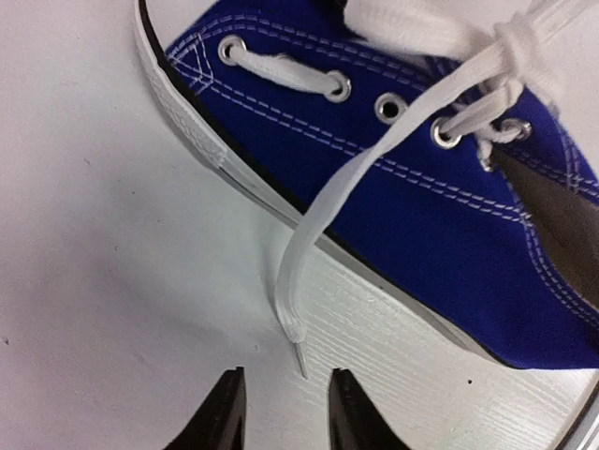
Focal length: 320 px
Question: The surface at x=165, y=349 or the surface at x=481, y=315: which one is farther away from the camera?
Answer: My answer is the surface at x=165, y=349.

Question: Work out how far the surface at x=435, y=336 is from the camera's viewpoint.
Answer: Roughly 12.8 centimetres.

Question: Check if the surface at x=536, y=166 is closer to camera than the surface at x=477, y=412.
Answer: yes

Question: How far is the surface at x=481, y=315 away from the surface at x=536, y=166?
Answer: ~5.3 centimetres

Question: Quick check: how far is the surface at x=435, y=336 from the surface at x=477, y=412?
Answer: 6.0 centimetres

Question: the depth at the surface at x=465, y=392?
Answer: The camera is 12.8 centimetres from the surface at x=465, y=392.

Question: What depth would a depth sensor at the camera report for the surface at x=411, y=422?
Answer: About 12.6 centimetres from the camera.

